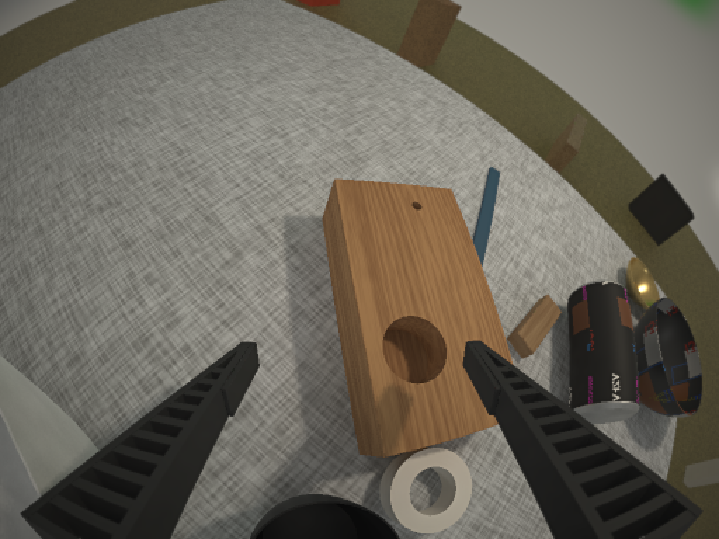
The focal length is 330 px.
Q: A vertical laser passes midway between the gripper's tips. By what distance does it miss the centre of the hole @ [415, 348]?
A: Around 4.0 cm.
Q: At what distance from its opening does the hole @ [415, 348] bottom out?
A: Around 2.5 cm.
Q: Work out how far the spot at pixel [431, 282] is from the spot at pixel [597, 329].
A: Around 16.4 cm.
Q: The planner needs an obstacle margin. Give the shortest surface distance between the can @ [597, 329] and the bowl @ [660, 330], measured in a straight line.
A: Around 4.1 cm.
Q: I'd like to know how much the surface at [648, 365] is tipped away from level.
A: Around 73°.
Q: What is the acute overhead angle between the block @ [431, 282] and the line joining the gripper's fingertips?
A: Around 80°.
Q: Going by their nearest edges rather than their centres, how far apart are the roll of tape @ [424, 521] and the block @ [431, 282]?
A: Around 0.4 cm.
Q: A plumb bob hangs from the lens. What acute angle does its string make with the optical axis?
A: Around 33°.
